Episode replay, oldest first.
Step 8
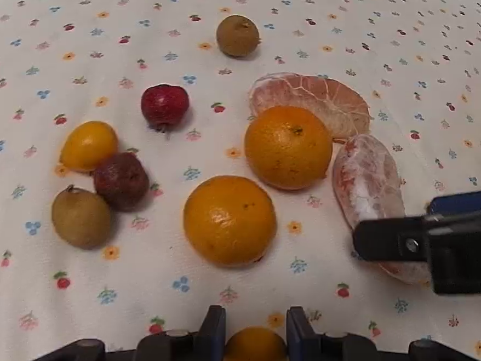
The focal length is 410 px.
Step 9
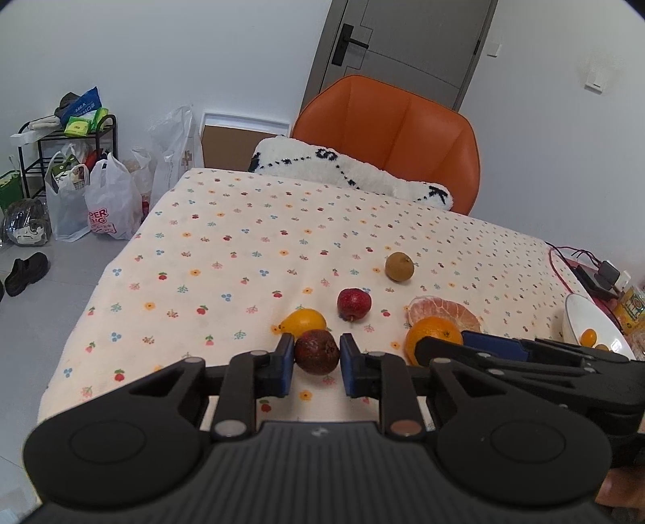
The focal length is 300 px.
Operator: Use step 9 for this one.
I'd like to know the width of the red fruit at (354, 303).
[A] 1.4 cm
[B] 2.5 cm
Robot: [B]
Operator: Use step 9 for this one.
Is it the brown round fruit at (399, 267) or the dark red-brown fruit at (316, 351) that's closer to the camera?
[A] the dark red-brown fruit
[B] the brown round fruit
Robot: [A]
